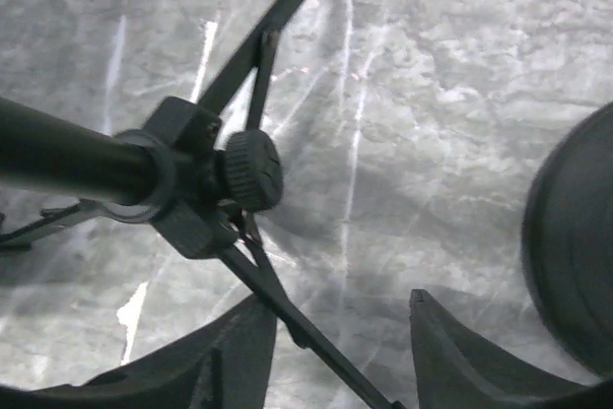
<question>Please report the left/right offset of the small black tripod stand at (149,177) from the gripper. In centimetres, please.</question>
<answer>left: 4.3 cm</answer>
